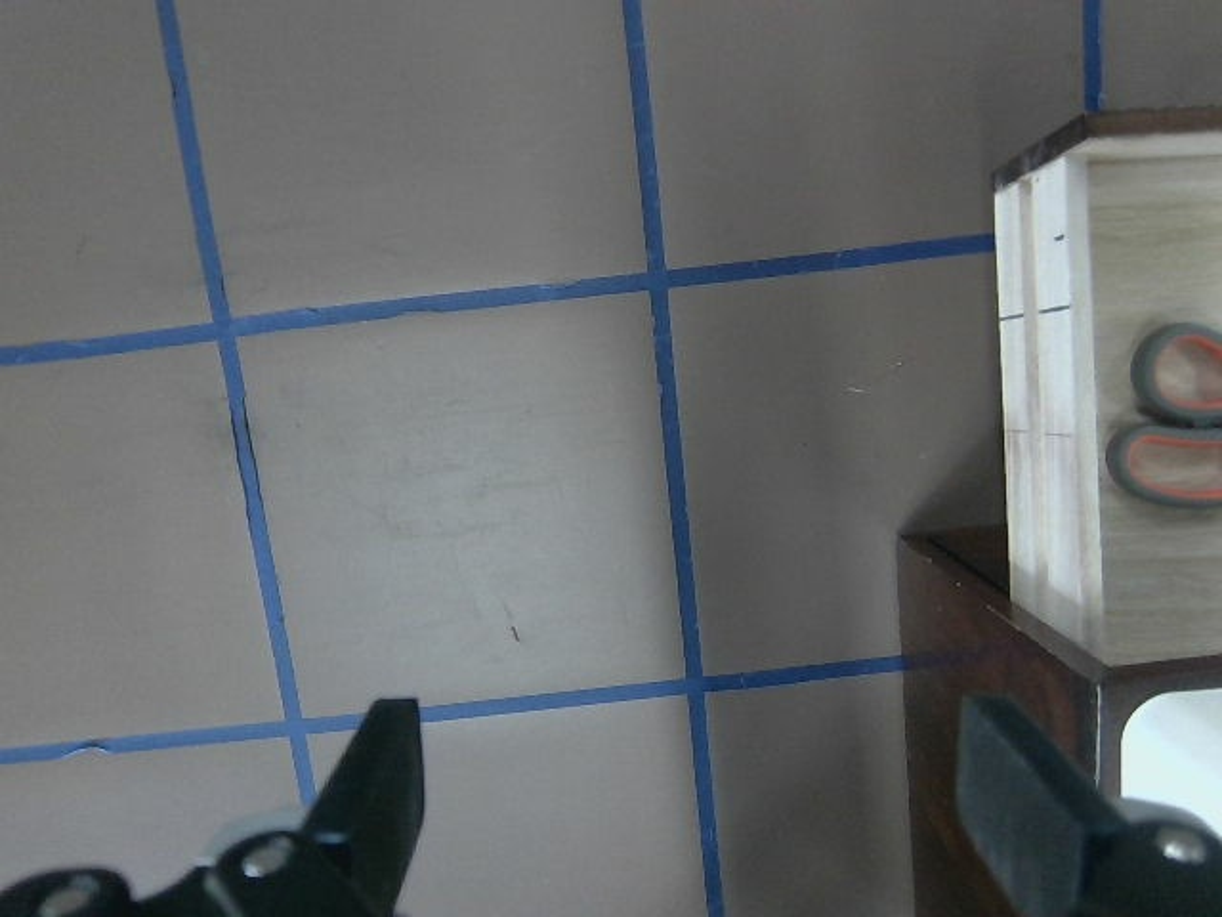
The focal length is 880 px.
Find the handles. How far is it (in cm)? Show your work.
Pixel: (1175, 409)
Opposite edges: (1163, 327), (1163, 505)
Size in pixels = 505 - 327 = 178 px
Real size ≈ 7.6 cm
Depth = focal length × real size / size in pixels = 880 × 7.6 / 178 = 37.6 cm
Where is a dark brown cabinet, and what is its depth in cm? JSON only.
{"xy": [936, 660], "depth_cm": 47.2}
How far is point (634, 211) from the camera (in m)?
0.481
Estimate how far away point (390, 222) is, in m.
0.482
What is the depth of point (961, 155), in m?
0.477
